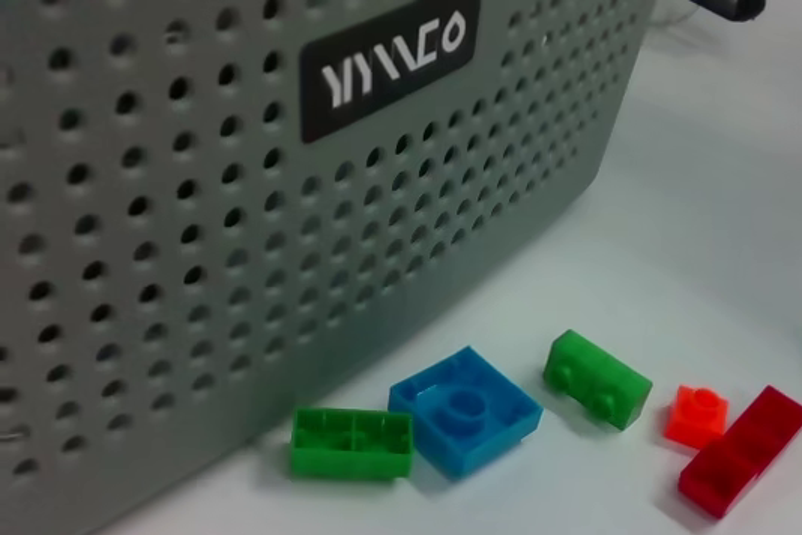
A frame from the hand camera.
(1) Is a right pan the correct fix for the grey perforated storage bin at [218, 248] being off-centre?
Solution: No
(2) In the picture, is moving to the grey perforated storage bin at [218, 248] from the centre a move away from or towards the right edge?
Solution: Away from
